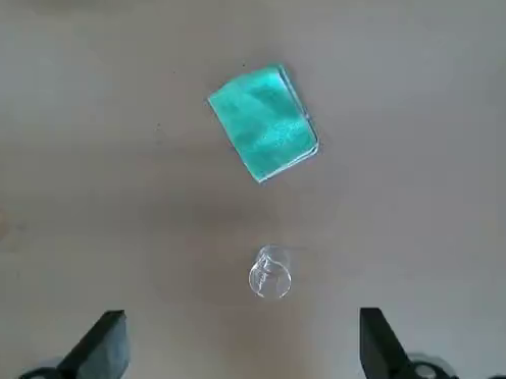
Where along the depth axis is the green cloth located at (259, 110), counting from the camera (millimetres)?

roughly 566 mm

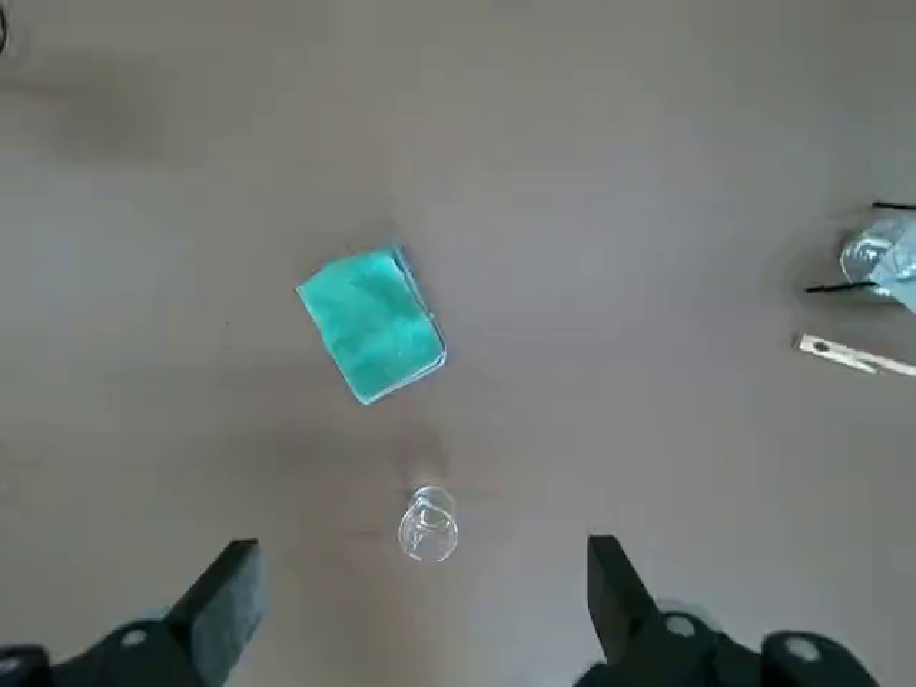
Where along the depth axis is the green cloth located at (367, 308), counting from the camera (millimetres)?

roughly 588 mm

